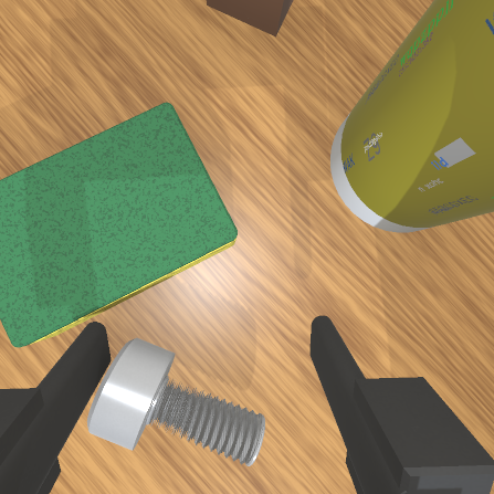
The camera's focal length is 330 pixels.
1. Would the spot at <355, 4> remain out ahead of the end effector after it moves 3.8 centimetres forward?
yes
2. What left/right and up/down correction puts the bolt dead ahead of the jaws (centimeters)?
left 1.1 centimetres, then down 2.1 centimetres
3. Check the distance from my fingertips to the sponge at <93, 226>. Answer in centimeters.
around 6.4 centimetres
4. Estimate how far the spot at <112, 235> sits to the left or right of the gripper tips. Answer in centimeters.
left 3.7 centimetres
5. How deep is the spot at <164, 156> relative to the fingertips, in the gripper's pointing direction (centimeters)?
around 2.2 centimetres
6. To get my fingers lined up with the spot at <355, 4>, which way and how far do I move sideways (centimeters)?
right 7.3 centimetres
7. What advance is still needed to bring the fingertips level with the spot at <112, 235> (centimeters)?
around 1.0 centimetres
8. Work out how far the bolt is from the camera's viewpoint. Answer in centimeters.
around 12.5 centimetres
